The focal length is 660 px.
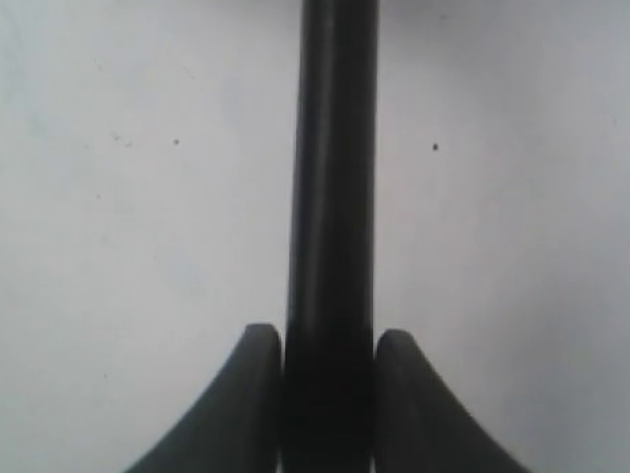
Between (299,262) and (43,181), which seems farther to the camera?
(43,181)

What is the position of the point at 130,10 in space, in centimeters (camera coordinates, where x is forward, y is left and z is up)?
(16.3, 4.5, 5.5)

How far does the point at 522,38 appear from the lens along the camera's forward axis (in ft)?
0.510

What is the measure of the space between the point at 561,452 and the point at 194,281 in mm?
104

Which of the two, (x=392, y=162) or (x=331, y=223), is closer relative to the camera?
(x=331, y=223)

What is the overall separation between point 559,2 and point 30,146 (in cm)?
13.3

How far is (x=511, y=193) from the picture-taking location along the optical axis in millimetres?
161

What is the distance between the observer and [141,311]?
0.575ft

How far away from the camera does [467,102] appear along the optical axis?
15.9cm

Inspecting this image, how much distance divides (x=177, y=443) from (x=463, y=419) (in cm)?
3.7

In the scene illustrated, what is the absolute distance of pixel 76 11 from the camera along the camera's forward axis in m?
0.164

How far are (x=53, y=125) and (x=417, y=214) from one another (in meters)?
0.094

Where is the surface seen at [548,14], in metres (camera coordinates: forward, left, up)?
(0.154, -0.054, 0.052)

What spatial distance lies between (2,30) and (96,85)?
27 mm

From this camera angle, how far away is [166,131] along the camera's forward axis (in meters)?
0.167

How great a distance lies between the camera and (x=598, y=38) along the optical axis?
0.154 metres

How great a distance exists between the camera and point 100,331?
177 mm

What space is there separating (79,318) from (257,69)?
3.14 inches

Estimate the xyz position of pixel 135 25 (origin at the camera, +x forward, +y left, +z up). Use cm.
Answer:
(16.3, 4.3, 5.1)

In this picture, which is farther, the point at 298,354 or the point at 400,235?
the point at 400,235

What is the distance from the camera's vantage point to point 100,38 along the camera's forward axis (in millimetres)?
165
